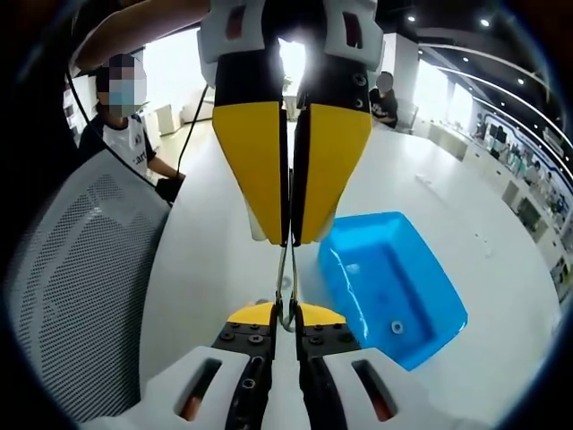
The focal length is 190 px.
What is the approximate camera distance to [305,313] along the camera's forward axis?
3.59 inches

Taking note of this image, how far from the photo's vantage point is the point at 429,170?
0.465 m

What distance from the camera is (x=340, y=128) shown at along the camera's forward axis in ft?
0.168

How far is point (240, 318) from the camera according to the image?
3.24 inches

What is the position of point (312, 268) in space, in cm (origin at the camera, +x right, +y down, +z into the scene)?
(2.9, 5.7, 21.5)

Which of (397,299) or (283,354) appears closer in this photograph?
(283,354)

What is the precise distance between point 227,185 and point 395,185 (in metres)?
0.353

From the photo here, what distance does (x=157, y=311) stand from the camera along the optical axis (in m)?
0.155

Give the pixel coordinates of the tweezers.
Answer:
[286, 273]

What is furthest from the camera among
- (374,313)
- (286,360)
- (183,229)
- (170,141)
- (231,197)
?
(170,141)

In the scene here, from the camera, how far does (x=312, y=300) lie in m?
0.184

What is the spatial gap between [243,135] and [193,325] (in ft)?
0.610

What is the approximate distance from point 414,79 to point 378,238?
14.027 ft

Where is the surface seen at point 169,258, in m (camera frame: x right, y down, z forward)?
(-0.156, 0.052, 0.210)

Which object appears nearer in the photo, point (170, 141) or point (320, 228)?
point (320, 228)

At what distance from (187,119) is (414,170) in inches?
178.68

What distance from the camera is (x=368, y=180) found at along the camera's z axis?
0.377m

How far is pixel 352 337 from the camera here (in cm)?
6.7
